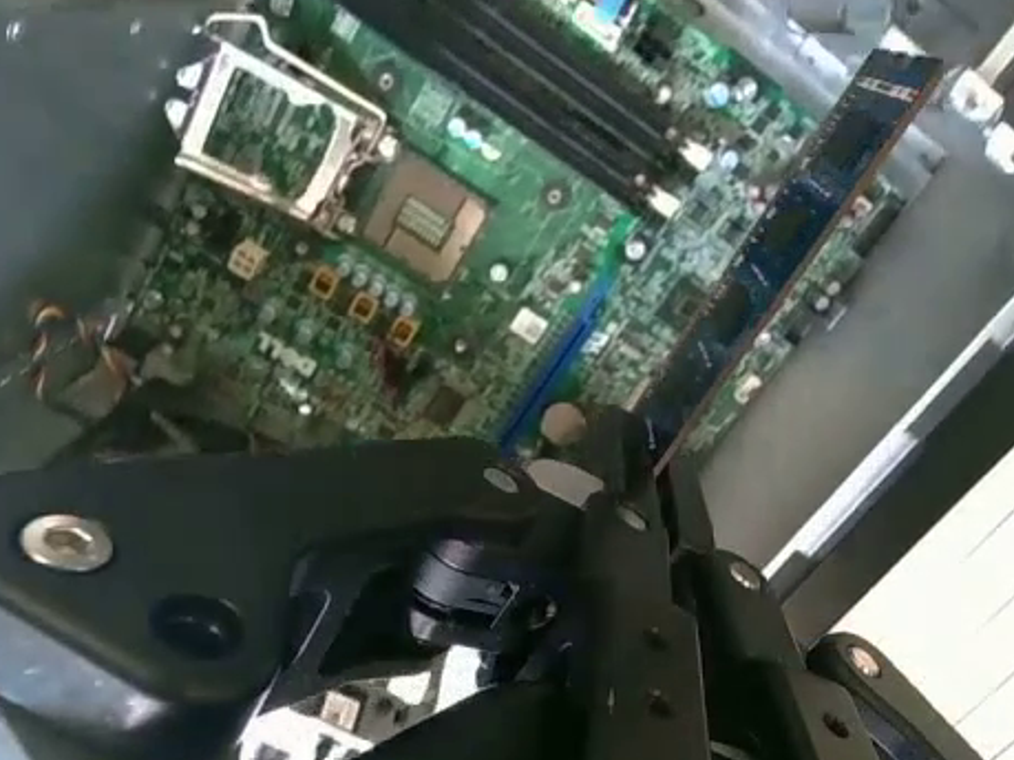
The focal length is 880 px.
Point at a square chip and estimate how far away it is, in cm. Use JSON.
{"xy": [427, 217], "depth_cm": 35.1}
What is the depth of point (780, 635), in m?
0.11
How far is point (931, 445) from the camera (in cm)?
23.2
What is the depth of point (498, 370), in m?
0.39
